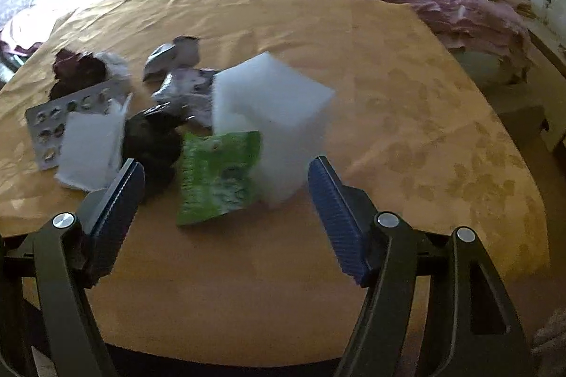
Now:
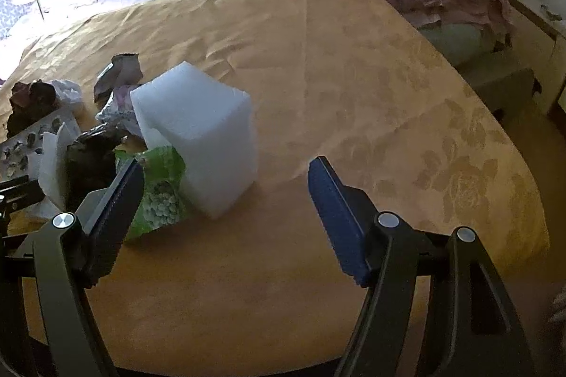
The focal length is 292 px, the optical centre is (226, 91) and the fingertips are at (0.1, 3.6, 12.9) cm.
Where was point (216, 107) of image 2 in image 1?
[307, 98]
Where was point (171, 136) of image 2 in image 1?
[258, 121]
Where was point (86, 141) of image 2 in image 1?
[148, 117]
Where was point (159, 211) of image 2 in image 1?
[227, 197]
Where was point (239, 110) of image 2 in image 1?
[329, 103]
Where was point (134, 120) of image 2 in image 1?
[202, 103]
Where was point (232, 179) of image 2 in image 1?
[302, 169]
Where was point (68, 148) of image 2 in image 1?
[127, 122]
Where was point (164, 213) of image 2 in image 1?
[232, 198]
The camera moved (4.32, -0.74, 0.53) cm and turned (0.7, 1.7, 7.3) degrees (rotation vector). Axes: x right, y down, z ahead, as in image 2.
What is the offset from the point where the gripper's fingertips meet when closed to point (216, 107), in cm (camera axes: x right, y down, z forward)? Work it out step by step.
In image 1: (307, 98)
Lens distortion: small
Corrected for the turn = (307, 98) rotated by (-0.7, -1.7, -7.3) degrees = (298, 92)
Parallax in x = 298 - 216 = 82 px
Pixels from centre = 298 - 226 = 72 px
Depth = (focal length * move right - pixels from centre * move ahead) / parallax = (292 * 4.32 - 72 * 0.53) / 82 = (1261.44 - 38.16) / 82 = 1223.28 / 82 = 14.9 cm
Right of the camera = (x - centre x) * depth / focal length = (216 - 226) * 14.9 / 292 = -0.5 cm
Down from the camera = (y - centre y) * depth / focal length = (107 - 91) * 14.9 / 292 = 0.8 cm
Offset = (right, down, depth) - fingertips = (-0.5, 0.8, 14.9) - (0.1, 3.6, 12.9) = (-0.6, -2.8, 2.0) cm
Would closing now pinch that exact spot? no
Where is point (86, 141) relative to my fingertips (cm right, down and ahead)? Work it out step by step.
In image 1: (148, 117)
Lens distortion: too large to triangulate
Estimated depth: about 18.2 cm
Right of the camera: about -9.6 cm
Down from the camera: about 3.5 cm
Offset = (right, down, depth) - fingertips = (-9.6, 3.5, 18.2) - (0.1, 3.6, 12.9) = (-9.7, -0.1, 5.3) cm
Would closing now pinch that exact spot? no
